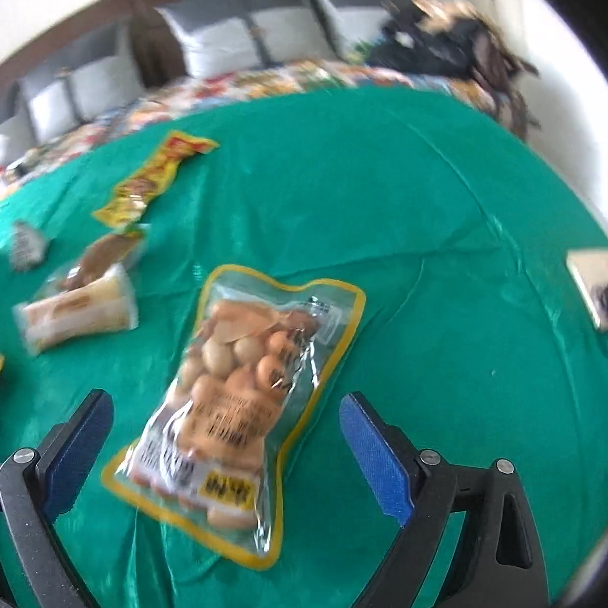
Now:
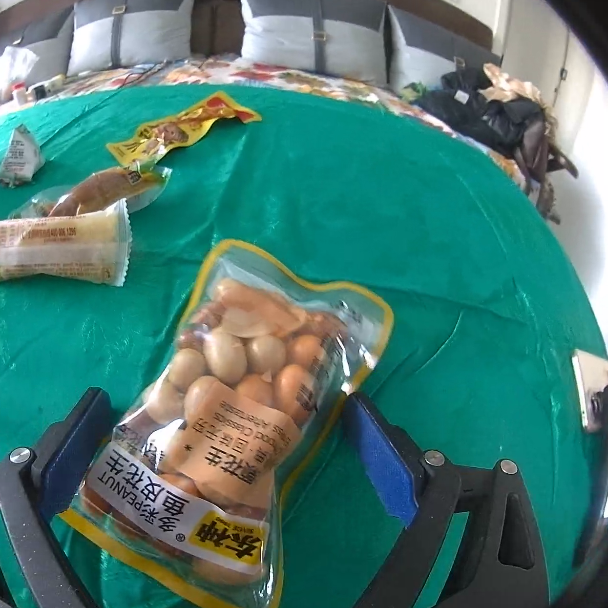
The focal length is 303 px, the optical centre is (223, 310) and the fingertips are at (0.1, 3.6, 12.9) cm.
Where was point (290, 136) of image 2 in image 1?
[243, 151]
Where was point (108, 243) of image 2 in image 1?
[116, 299]
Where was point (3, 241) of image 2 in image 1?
[36, 320]
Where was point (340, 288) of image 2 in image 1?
[314, 285]
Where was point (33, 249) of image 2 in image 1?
[61, 319]
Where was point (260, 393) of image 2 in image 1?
[242, 380]
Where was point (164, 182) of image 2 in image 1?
[147, 236]
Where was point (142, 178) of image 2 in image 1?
[129, 237]
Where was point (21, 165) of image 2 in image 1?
[29, 252]
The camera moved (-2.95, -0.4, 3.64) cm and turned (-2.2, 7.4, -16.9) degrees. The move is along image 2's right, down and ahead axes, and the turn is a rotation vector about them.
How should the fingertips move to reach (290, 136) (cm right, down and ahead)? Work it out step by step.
In image 1: (243, 151)
Lens distortion: noticeable, but triangulation still works here
Corrected for the turn = (243, 151) rotated by (2.2, -7.4, 16.9) degrees = (252, 145)
Disparity in x = 252 − 290 = -38 px
Pixels from centre = 252 − 223 = 29 px
Depth = (focal length × move right − pixels from centre × move ahead) ÷ disparity = (303 × (-2.95) − 29 × 3.64) ÷ (-38) = (-893.85 − 105.56) ÷ (-38) = -999.41 ÷ (-38) = 26.3 cm
Right of the camera ≈ 6.8 cm
Down from the camera ≈ -17.5 cm
From the fingertips = (right, down, depth) − fingertips = (6.8, -17.5, 26.3) − (0.1, 3.6, 12.9) = (6.7, -21.1, 13.4) cm
Between the fingers? no
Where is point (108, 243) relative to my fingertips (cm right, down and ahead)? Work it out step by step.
In image 1: (116, 299)
Lens distortion: small
Corrected for the turn = (116, 299) rotated by (2.2, -7.4, 16.9) degrees = (80, 248)
Disparity in x = 80 − 108 = -28 px
Pixels from centre = 80 − 223 = -143 px
Depth = (focal length × move right − pixels from centre × move ahead) ÷ disparity = (303 × (-2.95) − (-143) × 3.64) ÷ (-28) = (-893.85 − (-520.52)) ÷ (-28) = -373.33 ÷ (-28) = 13.3 cm
Right of the camera ≈ -5.4 cm
Down from the camera ≈ -3.1 cm
From the fingertips = (right, down, depth) − fingertips = (-5.4, -3.1, 13.3) − (0.1, 3.6, 12.9) = (-5.5, -6.7, 0.4) cm
Between the fingers? no
